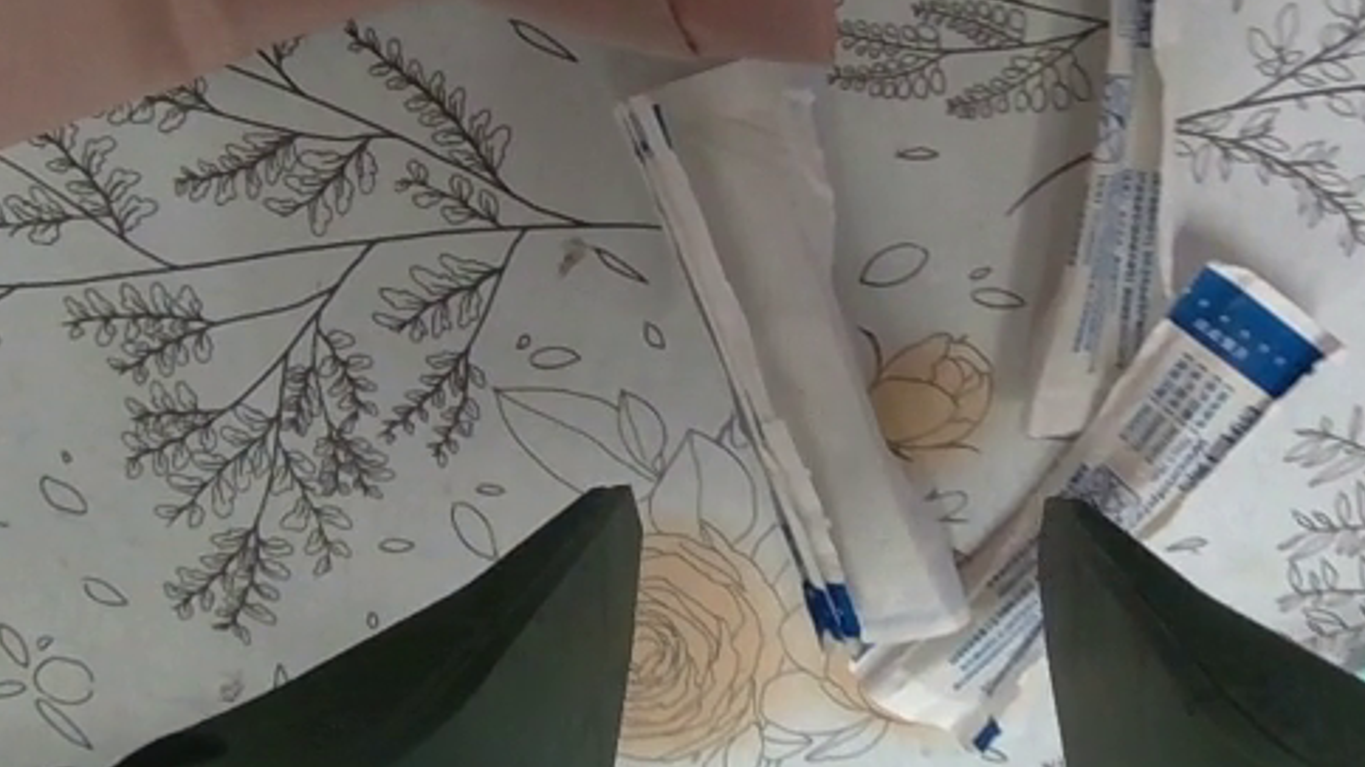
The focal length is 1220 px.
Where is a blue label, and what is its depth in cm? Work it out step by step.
Location: (1216, 311)
Opposite edges: (1188, 291), (1300, 376)
Size in the image = √((1300 − 1188)² + (376 − 291)²) = 141 px
Physical size ≈ 2.0 cm
Distance = focal length × physical size / size in the image = 1220 × 2.0 / 141 = 17.3 cm
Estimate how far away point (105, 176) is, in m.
0.156
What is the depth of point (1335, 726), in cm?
8.0
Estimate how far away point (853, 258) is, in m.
0.167
